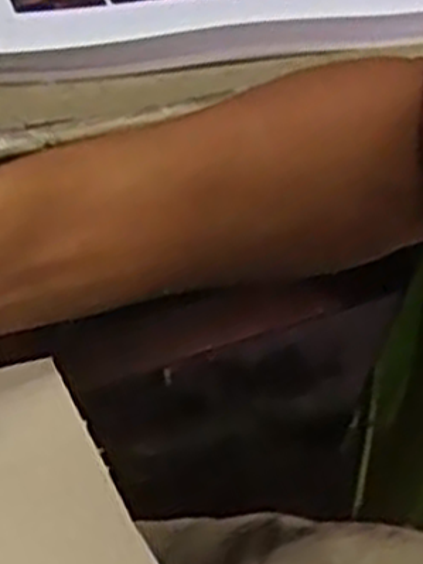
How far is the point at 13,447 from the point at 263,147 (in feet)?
0.486

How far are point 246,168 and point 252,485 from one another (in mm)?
1099

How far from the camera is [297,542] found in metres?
0.552

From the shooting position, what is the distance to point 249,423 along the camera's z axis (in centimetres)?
144.6

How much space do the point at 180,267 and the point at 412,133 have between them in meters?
0.125

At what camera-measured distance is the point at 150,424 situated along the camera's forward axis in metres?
1.400

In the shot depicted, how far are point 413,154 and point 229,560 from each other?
0.806ft

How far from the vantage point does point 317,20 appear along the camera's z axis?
0.549 meters

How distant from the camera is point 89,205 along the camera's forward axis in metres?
0.351

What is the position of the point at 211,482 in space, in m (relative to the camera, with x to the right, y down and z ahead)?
(0.001, 0.275, 1.438)

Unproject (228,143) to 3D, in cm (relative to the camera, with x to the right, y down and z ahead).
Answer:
(0.7, -5.3, 39.5)

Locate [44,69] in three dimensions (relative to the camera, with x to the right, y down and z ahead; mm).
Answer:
(-81, -104, 511)

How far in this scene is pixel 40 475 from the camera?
0.339 metres

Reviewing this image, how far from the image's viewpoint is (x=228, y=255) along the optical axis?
399mm

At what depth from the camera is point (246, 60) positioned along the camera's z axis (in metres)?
0.544

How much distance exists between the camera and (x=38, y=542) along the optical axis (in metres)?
0.322

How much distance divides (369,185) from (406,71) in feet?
0.186
